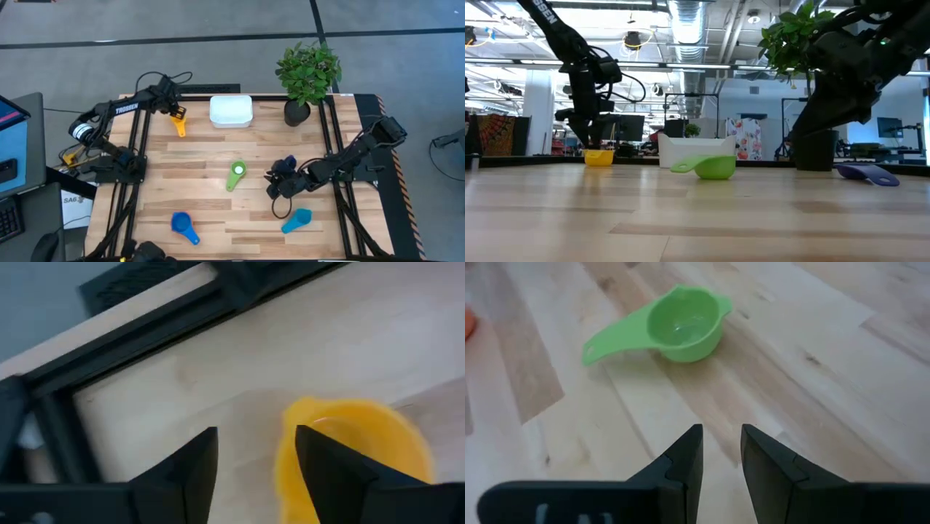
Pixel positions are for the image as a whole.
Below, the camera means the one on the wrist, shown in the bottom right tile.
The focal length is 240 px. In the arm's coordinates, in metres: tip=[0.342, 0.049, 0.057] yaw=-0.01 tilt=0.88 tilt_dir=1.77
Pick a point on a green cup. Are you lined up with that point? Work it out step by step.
Green cup: pixel (682, 324)
Where the gripper would land if lowered straight down: (739, 465)
Offset right in the picture ≈ -0.043 m
Offset up in the picture ≈ 0.128 m
Picture right, in the arm's axes = (cos(yaw), sin(yaw)) = (cos(-0.01), sin(-0.01)) = (1.000, -0.010)
Picture up, in the arm's axes = (-sin(yaw), cos(yaw)) = (0.010, 1.000)
Move = offset right * picture right + offset up * picture up = -0.043 * (1.000, -0.010) + 0.128 * (0.010, 1.000) = (-0.042, 0.128) m
Target = tip + move = (0.342, 0.049) + (-0.042, 0.128) = (0.300, 0.177) m
Length of the move = sqrt((-0.042)^2 + 0.128^2) = 0.135 m
Lined up (within 0.02 m)? 0.135 >= 0.02, so no
